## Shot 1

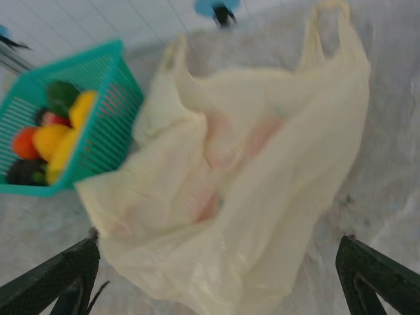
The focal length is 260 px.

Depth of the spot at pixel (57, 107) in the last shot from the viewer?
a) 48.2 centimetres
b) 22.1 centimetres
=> a) 48.2 centimetres
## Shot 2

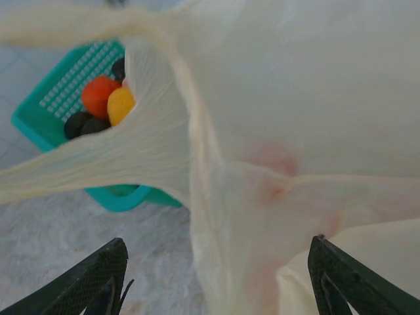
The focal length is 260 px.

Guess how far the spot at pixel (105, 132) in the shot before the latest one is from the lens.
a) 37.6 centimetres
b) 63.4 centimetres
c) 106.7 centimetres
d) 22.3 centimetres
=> a) 37.6 centimetres
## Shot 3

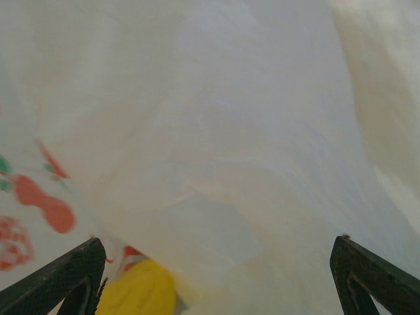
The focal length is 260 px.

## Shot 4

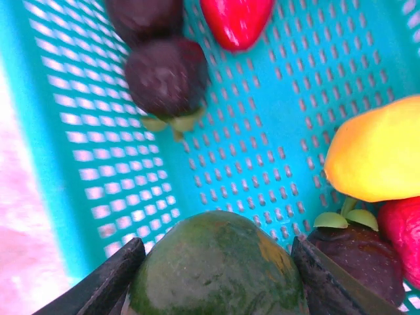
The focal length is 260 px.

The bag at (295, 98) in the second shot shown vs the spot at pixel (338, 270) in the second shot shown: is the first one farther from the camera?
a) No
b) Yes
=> b) Yes
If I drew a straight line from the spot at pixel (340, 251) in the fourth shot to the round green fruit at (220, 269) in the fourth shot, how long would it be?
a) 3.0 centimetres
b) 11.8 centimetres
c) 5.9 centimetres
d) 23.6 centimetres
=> b) 11.8 centimetres
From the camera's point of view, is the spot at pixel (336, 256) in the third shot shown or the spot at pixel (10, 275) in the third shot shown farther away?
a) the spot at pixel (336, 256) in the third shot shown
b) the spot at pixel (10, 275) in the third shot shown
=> b) the spot at pixel (10, 275) in the third shot shown
